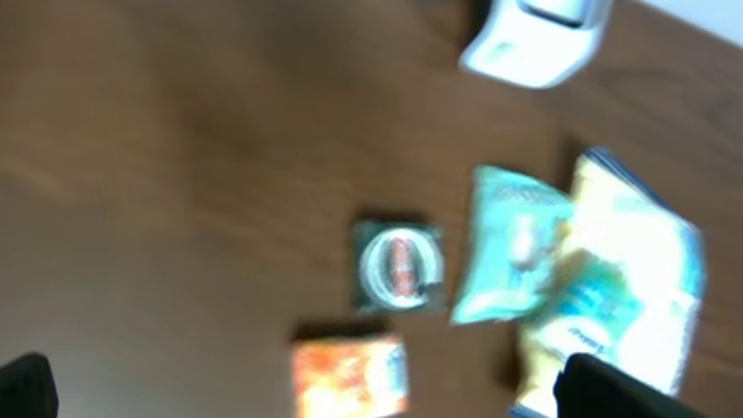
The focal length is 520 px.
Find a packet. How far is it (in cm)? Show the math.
Position in the image: (519, 207)
Edges: (502, 319), (525, 177)
Apparent size = √((525 - 502)² + (319 - 177)²) = 144 px
Real size ≈ 11.3 cm
Distance = focal length × real size / apparent size = 520 × 11.3 / 144 = 40.8 cm
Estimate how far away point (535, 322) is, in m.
0.374
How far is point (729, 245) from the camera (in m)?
0.489
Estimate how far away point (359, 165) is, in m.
0.402
